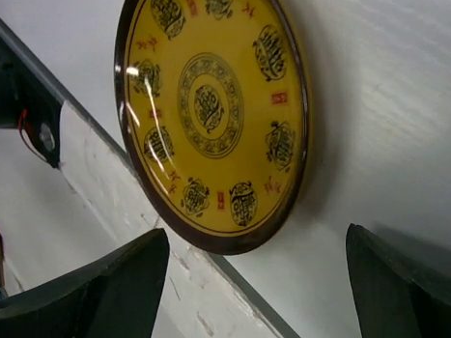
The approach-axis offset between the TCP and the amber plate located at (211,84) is 3 in.
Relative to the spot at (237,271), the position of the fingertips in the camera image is higher.
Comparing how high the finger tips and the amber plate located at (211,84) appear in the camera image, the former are lower.
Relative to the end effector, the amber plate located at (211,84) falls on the left.
